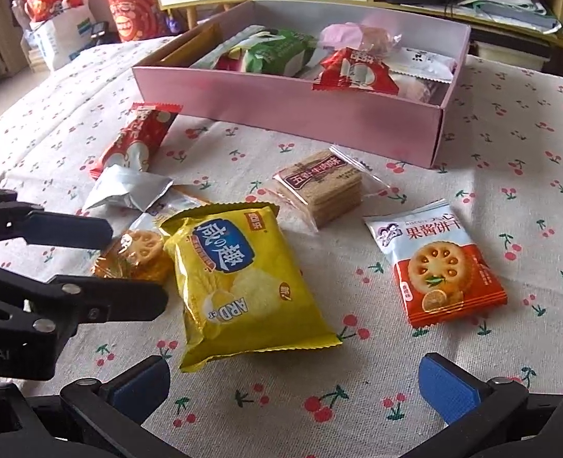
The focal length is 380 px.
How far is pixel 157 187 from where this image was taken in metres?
0.229

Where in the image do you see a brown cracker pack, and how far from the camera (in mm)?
(321, 187), 198 mm

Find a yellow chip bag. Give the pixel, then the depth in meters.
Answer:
[238,275], 0.159 meters

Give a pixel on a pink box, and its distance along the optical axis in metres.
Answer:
[294, 102], 0.246 metres

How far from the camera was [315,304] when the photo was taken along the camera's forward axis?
159 mm

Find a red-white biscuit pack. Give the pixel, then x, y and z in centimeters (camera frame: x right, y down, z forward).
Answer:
[441, 267], at (7.3, 1.7, 16.5)

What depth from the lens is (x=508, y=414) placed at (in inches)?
2.56

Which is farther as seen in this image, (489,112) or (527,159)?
(489,112)

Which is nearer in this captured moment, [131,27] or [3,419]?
[3,419]

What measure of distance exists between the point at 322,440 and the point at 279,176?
136mm

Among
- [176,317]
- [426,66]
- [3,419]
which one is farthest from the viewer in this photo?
[426,66]

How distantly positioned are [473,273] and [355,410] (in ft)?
0.267

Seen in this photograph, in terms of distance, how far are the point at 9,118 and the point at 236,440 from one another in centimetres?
51.0

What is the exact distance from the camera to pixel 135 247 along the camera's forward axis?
0.196 meters

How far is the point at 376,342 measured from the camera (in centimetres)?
15.6

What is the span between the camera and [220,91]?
0.269 m

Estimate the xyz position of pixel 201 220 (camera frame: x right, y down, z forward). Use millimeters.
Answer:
(-37, -4, 178)

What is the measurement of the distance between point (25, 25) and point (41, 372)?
2.183 m

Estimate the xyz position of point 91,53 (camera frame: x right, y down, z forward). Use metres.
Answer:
(-0.304, -0.287, 0.521)

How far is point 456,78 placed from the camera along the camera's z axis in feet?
0.742

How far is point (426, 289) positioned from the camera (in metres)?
0.159
